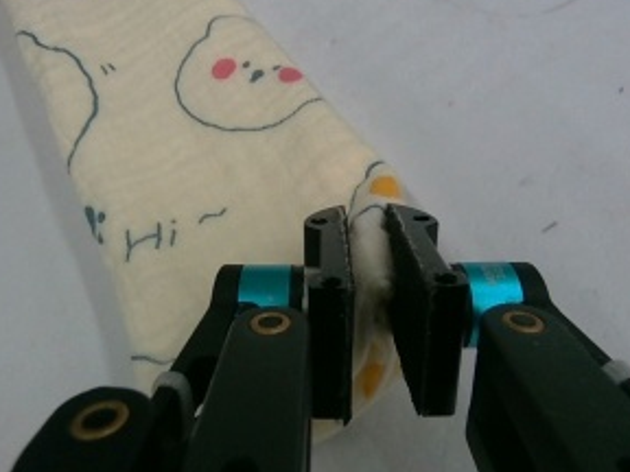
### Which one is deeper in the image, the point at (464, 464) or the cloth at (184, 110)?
The cloth at (184, 110).

